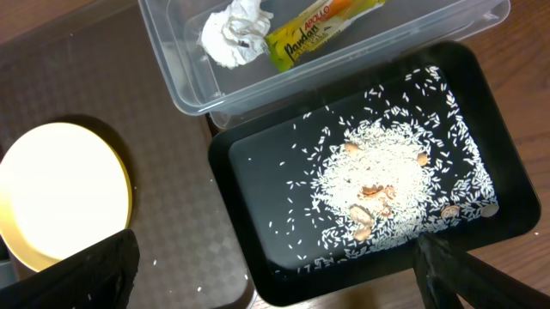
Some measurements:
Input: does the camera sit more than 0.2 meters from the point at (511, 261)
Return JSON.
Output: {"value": true}
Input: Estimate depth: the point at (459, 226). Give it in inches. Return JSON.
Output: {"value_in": 11.2}
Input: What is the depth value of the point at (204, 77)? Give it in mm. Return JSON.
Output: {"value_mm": 315}
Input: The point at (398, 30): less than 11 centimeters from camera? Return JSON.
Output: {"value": false}
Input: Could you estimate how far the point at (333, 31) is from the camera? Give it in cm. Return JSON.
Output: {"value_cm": 28.2}
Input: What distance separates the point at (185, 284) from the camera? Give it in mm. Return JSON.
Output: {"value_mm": 328}
